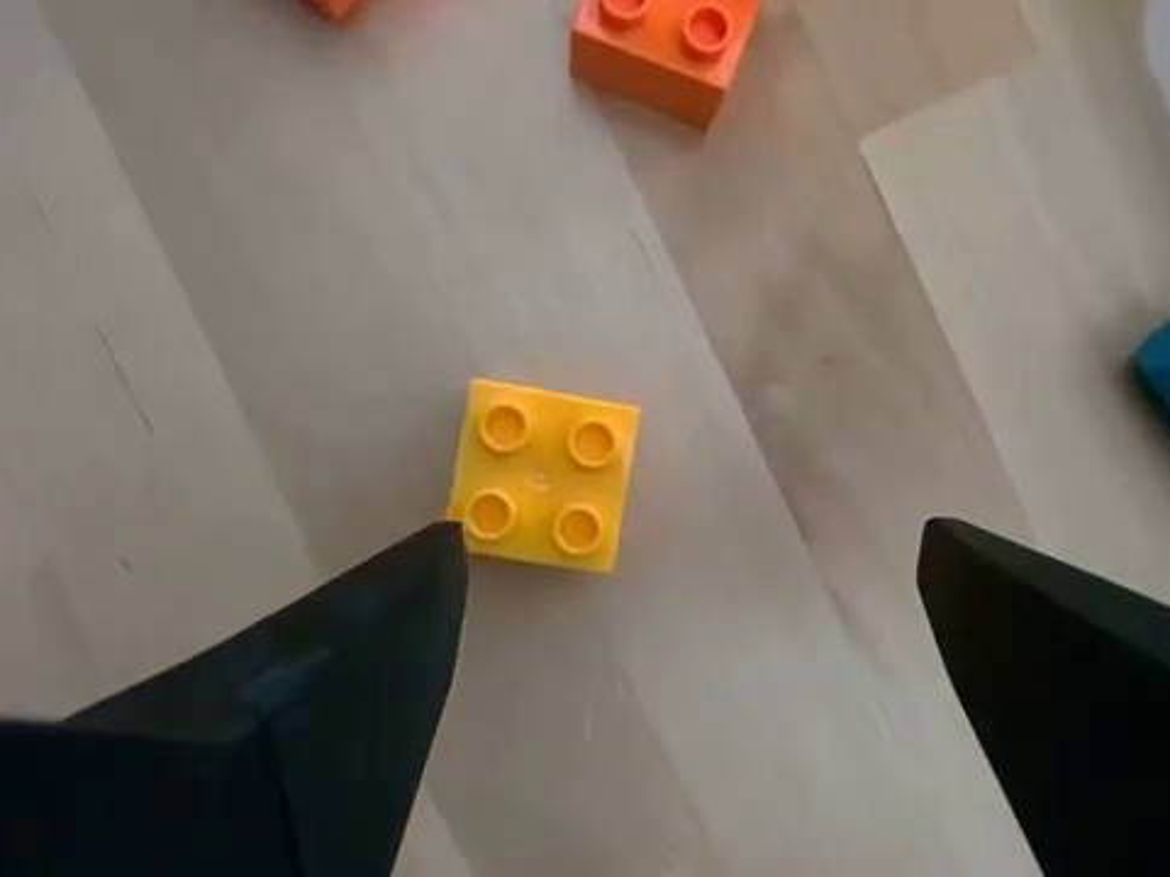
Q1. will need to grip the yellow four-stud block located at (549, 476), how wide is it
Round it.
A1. around 0.03m

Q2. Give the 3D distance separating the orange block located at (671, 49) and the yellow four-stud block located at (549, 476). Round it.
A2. around 0.08m

